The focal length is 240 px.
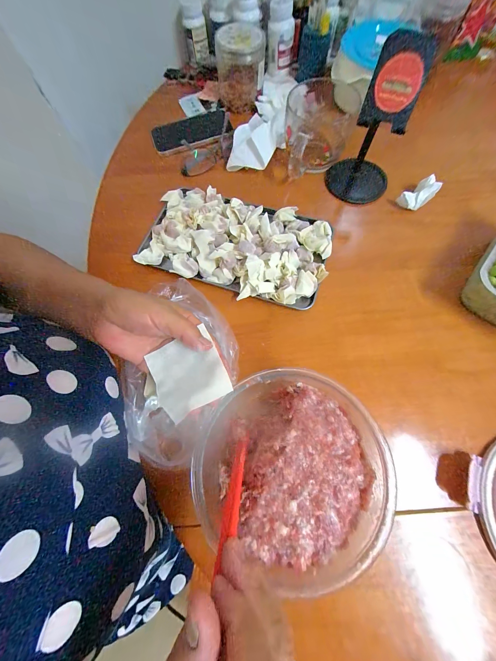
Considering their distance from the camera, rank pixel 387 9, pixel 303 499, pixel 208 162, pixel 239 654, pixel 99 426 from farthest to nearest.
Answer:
pixel 387 9 > pixel 208 162 > pixel 99 426 > pixel 303 499 > pixel 239 654

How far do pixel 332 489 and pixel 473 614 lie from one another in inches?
7.36

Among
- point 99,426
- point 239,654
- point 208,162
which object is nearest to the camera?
point 239,654

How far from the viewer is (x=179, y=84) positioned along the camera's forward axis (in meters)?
0.52

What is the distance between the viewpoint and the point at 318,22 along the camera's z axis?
48.6 centimetres

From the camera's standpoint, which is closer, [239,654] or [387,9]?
[239,654]

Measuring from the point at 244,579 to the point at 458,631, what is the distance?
0.805ft

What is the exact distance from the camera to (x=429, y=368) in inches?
11.62

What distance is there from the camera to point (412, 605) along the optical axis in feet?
0.72

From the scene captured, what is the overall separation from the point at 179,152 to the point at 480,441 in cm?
62.8

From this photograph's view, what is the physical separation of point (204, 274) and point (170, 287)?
49 millimetres

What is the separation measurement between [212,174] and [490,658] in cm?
68.5

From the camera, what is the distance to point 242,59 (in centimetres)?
44.8

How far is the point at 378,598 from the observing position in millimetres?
222

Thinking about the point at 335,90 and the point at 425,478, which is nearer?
the point at 425,478

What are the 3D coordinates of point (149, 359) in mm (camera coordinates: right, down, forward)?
(-101, 30, 244)

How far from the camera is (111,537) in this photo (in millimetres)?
180

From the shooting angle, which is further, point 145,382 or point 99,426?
point 145,382

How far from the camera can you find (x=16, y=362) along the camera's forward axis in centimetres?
19.1

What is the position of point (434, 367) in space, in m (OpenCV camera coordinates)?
(0.233, 0.046, 0.295)

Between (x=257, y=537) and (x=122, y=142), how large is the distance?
0.67 m

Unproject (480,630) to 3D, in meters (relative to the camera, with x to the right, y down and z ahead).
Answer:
(0.211, 0.272, 0.215)

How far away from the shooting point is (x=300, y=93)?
390mm
